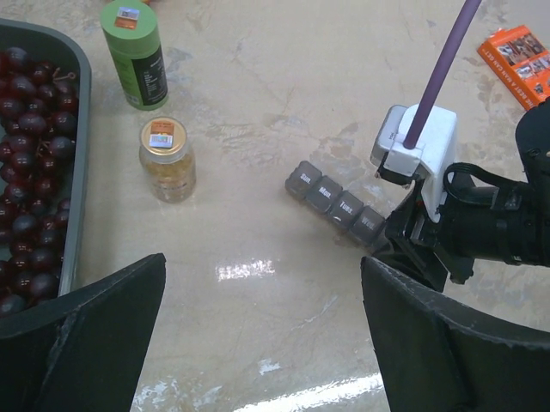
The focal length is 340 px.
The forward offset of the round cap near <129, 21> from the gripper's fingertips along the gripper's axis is 25 cm.
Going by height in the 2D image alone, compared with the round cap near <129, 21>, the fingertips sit lower.
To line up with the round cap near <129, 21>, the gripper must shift left.
